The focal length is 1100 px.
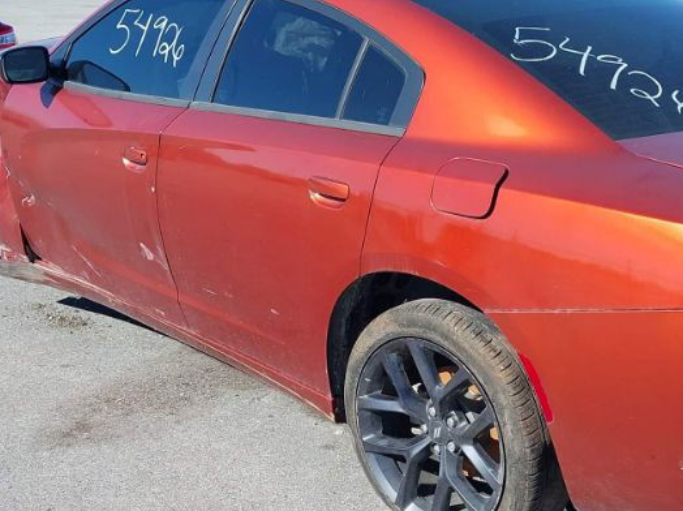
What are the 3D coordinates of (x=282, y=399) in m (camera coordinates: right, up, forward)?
(-0.24, -0.59, 4.52)

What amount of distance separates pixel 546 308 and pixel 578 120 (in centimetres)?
57

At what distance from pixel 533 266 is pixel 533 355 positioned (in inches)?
9.2

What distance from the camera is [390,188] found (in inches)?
124

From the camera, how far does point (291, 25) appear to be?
3797mm

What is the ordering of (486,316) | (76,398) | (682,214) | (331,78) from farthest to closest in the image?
(76,398), (331,78), (486,316), (682,214)

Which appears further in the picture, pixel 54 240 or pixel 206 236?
pixel 54 240

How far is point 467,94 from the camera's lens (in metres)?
3.14

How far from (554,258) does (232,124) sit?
1488 mm

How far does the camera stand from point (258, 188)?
3643mm

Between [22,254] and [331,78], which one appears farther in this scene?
[22,254]

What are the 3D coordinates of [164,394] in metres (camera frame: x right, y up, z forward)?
(-0.72, -0.57, 4.60)

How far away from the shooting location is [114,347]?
5175 millimetres

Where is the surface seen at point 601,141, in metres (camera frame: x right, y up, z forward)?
(0.69, 0.31, 2.89)

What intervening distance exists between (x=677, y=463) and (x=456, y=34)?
145cm

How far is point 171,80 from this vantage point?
423 cm

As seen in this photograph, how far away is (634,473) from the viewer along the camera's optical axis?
2.67 m

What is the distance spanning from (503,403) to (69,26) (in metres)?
18.4

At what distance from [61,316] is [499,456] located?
3117mm

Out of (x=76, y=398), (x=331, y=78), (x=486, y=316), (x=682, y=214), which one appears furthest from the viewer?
(x=76, y=398)

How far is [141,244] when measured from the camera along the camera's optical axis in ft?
14.2

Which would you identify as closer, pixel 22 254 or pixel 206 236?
pixel 206 236

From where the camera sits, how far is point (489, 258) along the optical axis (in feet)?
9.44
